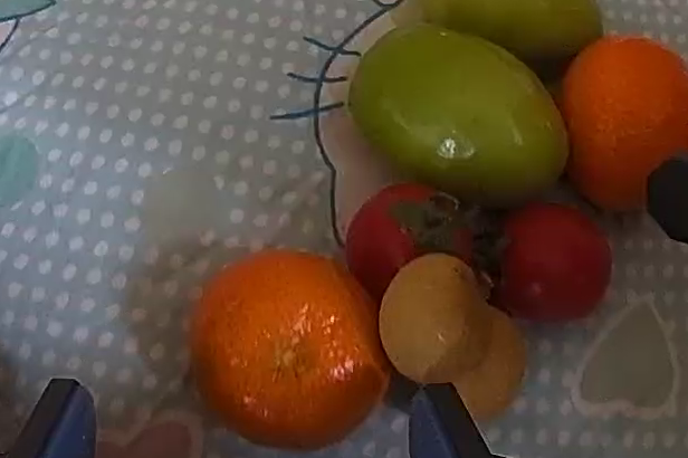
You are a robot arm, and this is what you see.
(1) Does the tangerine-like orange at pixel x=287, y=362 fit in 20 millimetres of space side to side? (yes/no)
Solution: no
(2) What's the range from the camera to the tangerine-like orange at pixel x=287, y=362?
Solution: around 127 millimetres
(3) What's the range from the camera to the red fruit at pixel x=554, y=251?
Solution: around 144 millimetres
